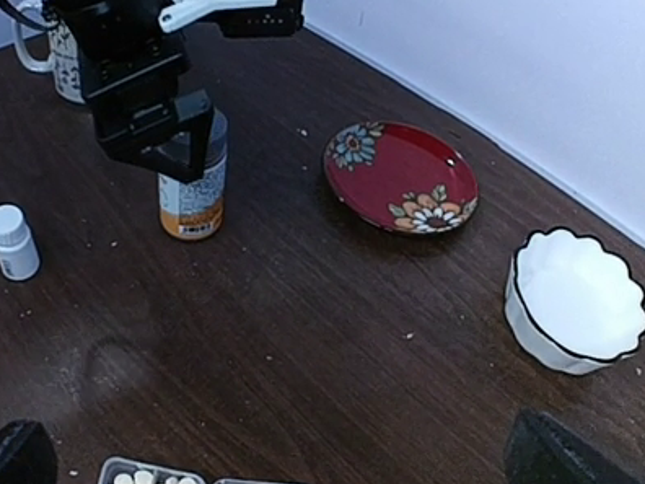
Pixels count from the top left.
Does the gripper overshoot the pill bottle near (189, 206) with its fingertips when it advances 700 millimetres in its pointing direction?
Yes
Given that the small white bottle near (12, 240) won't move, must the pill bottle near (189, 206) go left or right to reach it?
Left
